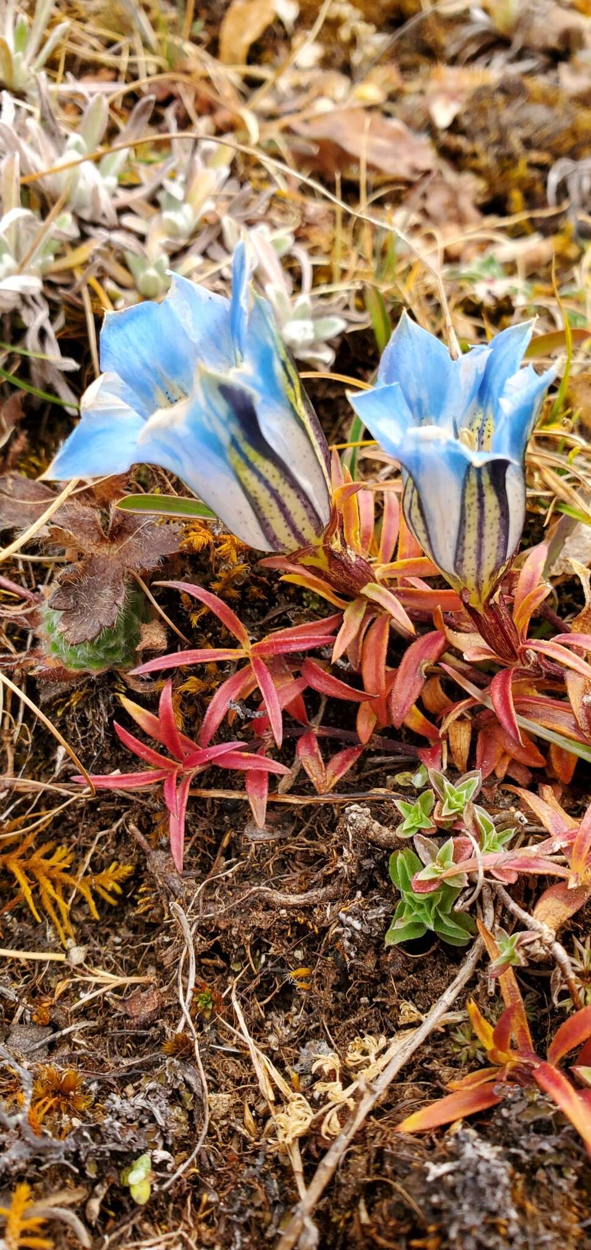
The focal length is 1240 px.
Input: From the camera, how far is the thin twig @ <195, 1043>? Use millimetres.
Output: 215 millimetres
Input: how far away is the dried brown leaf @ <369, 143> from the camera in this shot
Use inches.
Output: 13.6 inches
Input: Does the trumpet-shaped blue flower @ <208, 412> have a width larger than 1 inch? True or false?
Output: true
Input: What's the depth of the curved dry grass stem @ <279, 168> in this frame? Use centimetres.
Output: 30.0 centimetres
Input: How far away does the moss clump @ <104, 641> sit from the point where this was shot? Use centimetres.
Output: 24.5 centimetres
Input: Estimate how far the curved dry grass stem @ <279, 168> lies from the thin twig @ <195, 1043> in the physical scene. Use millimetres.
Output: 202 millimetres
